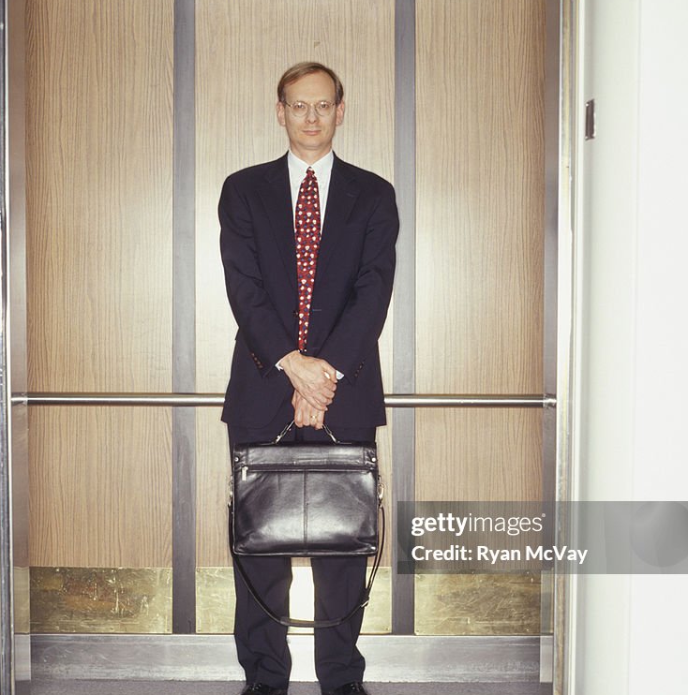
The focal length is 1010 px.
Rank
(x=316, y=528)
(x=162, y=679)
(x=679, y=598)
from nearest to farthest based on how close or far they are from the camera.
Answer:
(x=679, y=598) < (x=316, y=528) < (x=162, y=679)

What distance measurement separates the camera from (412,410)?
134 inches

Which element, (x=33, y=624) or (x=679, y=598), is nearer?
(x=679, y=598)

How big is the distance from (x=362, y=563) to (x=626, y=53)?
1.82 metres

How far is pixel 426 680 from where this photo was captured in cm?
331

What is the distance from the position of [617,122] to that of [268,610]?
1.53 m

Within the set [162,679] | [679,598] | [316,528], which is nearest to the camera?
[679,598]

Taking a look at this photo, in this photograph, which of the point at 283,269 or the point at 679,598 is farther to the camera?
the point at 283,269

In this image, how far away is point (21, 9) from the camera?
195 centimetres

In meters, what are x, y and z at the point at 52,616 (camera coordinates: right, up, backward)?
(-0.98, -0.90, -3.33)

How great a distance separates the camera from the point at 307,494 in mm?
2679

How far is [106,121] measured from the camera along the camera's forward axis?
131 inches

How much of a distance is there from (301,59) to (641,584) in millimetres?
2216

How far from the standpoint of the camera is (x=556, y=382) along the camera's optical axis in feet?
6.18

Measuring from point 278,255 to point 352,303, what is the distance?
273 mm

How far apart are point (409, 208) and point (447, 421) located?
72 cm

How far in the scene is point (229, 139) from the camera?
132 inches

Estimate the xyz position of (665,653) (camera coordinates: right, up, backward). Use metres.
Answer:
(0.55, -0.52, -1.72)

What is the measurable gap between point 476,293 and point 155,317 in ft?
3.52

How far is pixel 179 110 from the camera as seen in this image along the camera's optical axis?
3330mm

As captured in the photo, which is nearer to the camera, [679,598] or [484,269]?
[679,598]

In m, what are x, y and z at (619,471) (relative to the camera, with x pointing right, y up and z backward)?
(0.47, -0.21, -1.74)

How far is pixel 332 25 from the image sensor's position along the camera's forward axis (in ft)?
11.0
